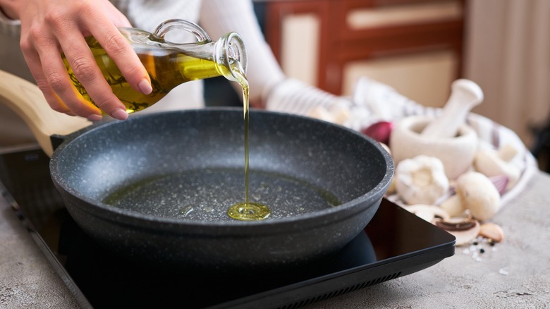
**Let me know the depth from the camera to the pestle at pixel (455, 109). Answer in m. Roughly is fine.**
0.99 metres

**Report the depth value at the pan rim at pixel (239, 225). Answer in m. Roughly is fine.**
0.69 metres

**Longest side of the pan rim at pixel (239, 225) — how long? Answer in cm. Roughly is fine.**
27 centimetres

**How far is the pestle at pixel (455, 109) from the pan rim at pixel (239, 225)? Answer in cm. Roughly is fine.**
40 centimetres

